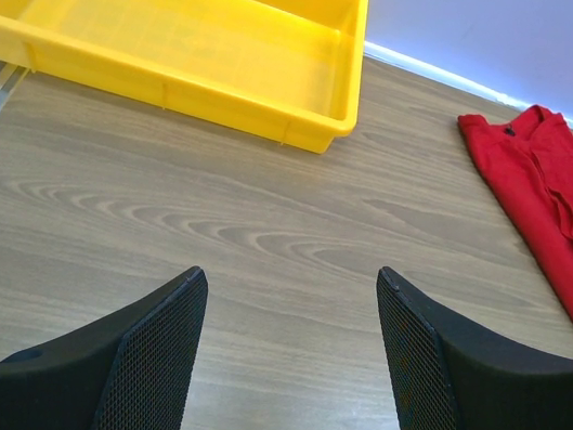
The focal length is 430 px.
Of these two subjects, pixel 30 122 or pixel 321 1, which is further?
pixel 321 1

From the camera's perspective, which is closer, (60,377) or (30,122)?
(60,377)

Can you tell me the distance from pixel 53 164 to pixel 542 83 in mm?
629

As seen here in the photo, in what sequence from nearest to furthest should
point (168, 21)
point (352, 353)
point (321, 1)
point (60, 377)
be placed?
point (60, 377), point (352, 353), point (168, 21), point (321, 1)

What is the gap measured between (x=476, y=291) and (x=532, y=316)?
6.9cm

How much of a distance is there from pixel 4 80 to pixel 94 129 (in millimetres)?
100

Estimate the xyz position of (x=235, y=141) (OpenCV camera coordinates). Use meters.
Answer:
(-0.053, -0.077, 0.450)

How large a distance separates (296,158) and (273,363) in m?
0.215

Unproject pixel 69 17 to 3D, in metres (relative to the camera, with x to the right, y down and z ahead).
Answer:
(-0.236, -0.215, 0.475)

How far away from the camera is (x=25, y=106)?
411 millimetres

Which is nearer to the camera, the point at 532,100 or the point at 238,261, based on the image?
the point at 238,261

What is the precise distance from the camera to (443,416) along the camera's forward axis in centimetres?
7.8

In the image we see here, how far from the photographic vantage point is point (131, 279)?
355 millimetres

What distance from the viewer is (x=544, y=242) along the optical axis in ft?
1.530

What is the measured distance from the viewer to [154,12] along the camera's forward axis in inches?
20.09

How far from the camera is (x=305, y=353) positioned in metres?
0.359

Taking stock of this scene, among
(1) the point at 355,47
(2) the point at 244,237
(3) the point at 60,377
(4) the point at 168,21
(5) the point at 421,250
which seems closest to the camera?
(3) the point at 60,377

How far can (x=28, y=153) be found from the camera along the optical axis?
388mm

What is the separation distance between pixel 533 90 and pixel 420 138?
23.0 centimetres

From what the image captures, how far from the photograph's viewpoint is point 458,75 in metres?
0.610

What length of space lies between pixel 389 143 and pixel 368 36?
18.3cm

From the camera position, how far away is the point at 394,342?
122 mm

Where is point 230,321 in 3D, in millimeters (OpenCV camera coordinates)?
(-47, 89, 357)
